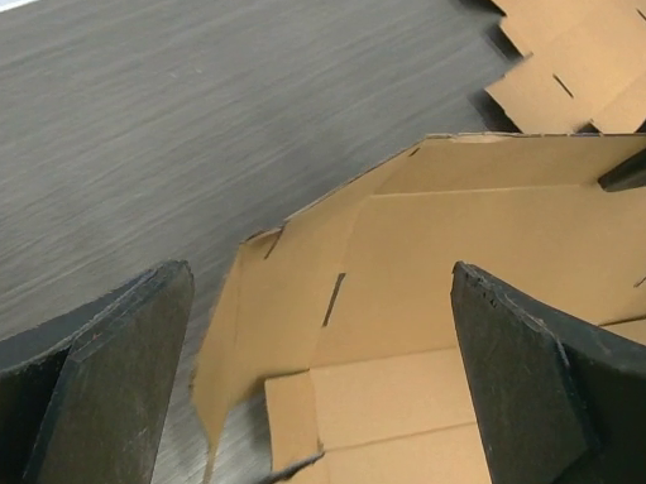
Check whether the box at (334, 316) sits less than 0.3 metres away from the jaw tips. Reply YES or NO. YES
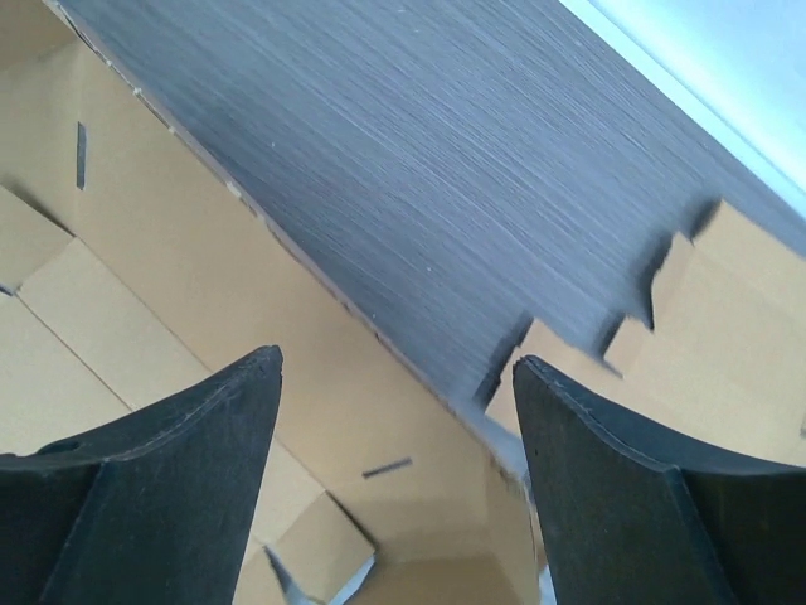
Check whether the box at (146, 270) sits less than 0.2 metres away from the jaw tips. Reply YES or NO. NO
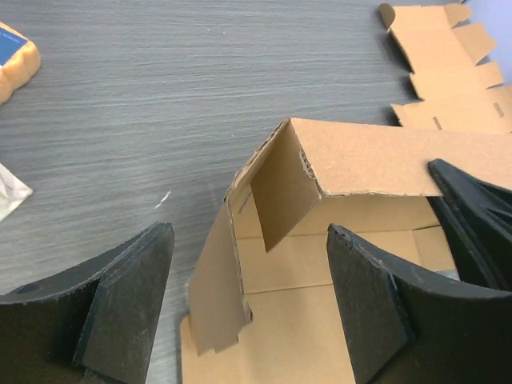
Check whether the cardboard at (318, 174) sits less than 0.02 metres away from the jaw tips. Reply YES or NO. NO
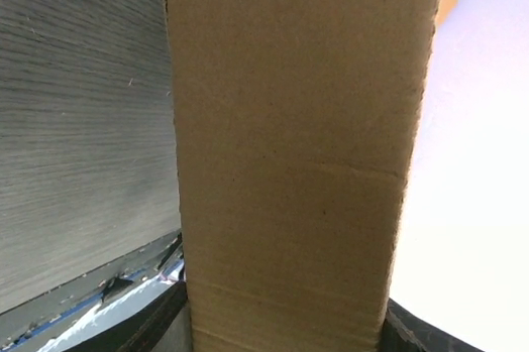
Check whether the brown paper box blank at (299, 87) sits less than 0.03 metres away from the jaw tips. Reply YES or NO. NO
